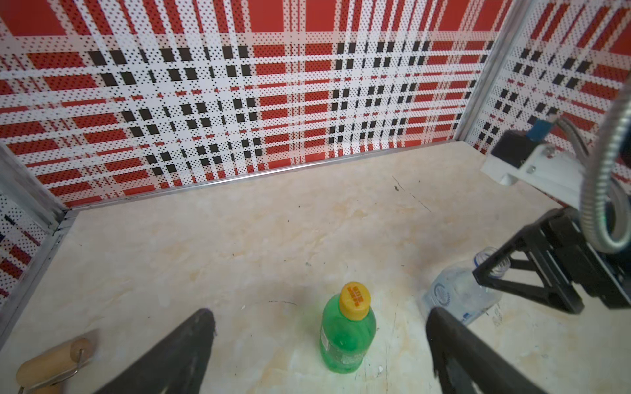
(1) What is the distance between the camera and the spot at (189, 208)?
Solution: The spot at (189, 208) sits about 51.0 centimetres away.
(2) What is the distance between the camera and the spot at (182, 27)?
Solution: The spot at (182, 27) sits about 40.5 centimetres away.
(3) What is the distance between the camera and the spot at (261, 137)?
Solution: The spot at (261, 137) sits about 60.1 centimetres away.
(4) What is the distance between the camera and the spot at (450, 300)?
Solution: The spot at (450, 300) sits about 29.3 centimetres away.
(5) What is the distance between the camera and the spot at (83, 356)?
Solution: The spot at (83, 356) sits about 29.4 centimetres away.
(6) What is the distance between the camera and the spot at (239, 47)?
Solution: The spot at (239, 47) sits about 45.6 centimetres away.
